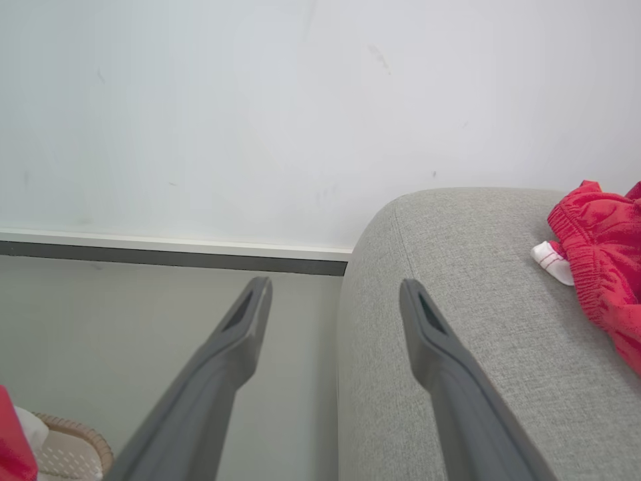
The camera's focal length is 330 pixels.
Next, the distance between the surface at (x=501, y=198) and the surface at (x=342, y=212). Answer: Best guess: 35.6cm.
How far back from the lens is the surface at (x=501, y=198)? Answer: Approximately 31.3cm.
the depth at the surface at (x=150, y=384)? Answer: 50.1cm or so.
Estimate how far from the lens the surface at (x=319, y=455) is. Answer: Its depth is about 42.7cm.
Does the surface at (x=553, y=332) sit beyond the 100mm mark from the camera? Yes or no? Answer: yes
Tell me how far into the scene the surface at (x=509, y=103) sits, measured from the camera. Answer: 51.8cm from the camera.
